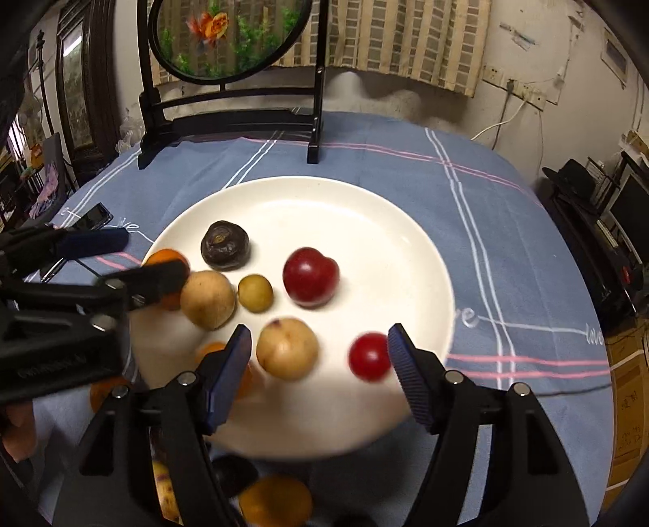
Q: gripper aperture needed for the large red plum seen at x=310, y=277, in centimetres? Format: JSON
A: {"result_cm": 4.1}
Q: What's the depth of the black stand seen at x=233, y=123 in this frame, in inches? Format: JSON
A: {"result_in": 14.9}
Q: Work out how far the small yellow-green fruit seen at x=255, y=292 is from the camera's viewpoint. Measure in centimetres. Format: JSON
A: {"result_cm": 17.2}
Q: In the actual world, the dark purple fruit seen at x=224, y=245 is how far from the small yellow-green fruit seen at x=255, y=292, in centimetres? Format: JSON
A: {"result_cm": 5.6}
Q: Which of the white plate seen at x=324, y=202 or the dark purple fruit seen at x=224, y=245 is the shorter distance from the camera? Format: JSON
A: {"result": "dark purple fruit"}
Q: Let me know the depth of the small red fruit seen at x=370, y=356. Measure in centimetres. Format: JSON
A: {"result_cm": 14.1}
